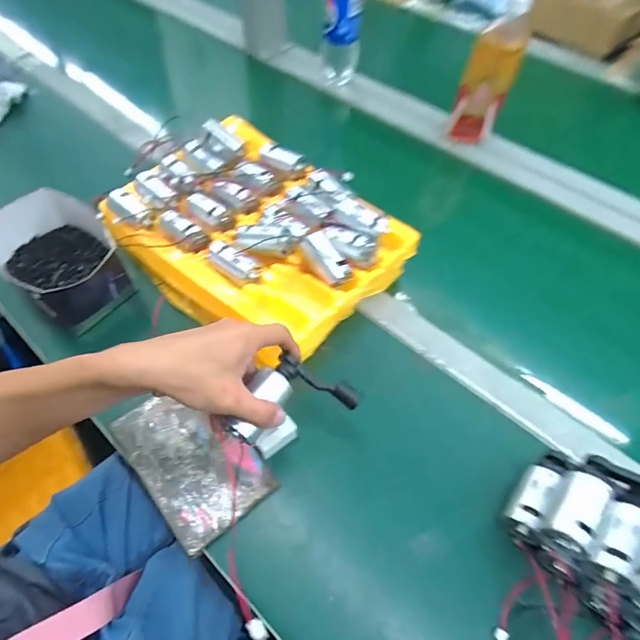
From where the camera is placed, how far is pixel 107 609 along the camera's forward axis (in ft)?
1.25

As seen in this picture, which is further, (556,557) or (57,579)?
(57,579)

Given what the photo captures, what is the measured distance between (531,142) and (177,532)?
3.281ft

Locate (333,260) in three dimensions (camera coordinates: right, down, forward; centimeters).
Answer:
(1.2, -6.2, 44.2)

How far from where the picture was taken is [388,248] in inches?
19.42

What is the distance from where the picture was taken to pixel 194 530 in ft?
1.12

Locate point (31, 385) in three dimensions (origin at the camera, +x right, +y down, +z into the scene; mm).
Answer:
(-203, 46, 272)

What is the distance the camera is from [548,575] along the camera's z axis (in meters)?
0.35

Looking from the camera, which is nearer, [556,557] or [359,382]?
[556,557]

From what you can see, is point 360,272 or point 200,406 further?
point 360,272

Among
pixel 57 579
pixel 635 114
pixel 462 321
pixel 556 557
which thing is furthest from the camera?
pixel 635 114

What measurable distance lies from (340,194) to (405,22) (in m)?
0.74

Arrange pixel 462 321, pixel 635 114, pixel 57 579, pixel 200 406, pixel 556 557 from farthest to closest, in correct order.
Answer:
pixel 635 114 → pixel 462 321 → pixel 57 579 → pixel 556 557 → pixel 200 406

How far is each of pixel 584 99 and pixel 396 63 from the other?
1.560 feet

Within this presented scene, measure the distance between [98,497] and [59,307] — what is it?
23.4 cm

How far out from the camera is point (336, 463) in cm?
42.6

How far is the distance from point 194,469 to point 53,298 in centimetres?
22.8

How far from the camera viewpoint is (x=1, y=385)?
27.9 cm

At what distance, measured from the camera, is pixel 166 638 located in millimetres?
379

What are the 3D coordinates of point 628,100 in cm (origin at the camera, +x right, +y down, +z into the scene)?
(57.1, -40.7, 85.1)

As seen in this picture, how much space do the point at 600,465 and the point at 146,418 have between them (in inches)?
16.04

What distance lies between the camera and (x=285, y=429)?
1.249ft

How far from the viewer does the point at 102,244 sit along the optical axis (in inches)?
19.14
